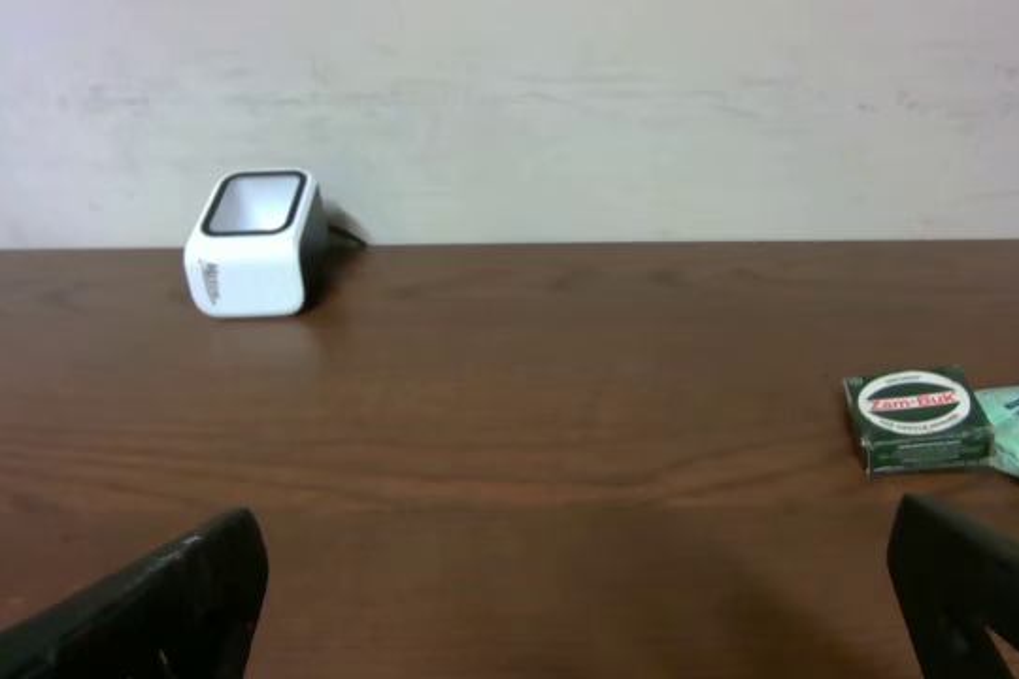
<question>Tapping the dark green Zam-Buk box at [921, 425] on its left edge sends it which way, toward the centre or away from the centre of the image?</question>
<answer>Away from the centre</answer>
<question>Is the dark green Zam-Buk box at [921, 425] more or less of a hazard to an arm working on the left side of the view than to one on the right?</question>
<answer>Less</answer>
